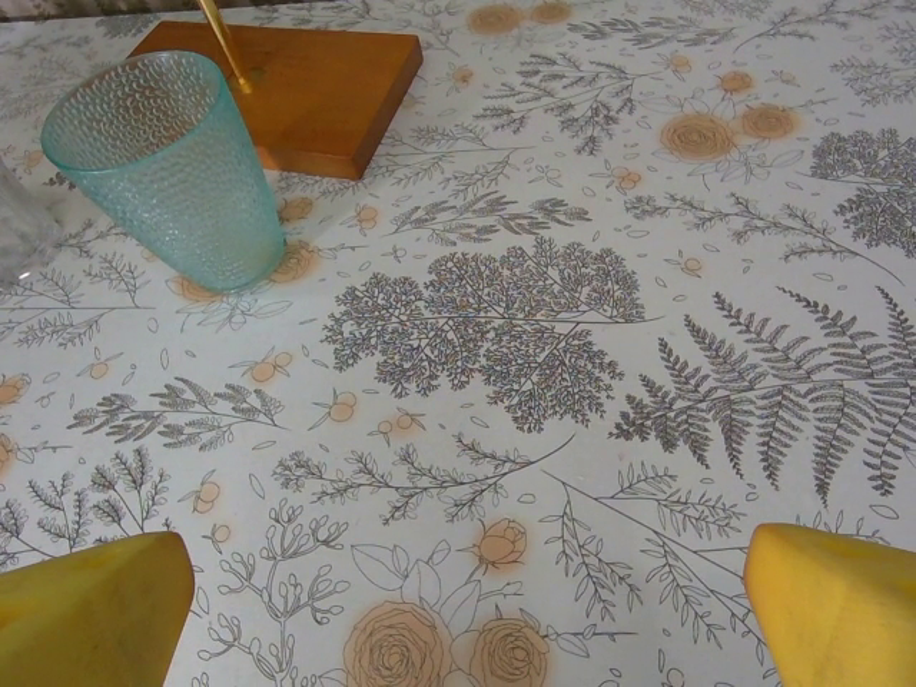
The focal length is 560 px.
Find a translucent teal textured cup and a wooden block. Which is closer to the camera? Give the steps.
Translucent teal textured cup: pixel (150, 139), depth: about 26.1 cm
Wooden block: pixel (319, 108), depth: about 34.5 cm
Compare the depths: 26.1 < 34.5
Answer: translucent teal textured cup
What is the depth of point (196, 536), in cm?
23.4
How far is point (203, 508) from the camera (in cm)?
24.0
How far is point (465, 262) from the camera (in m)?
0.292
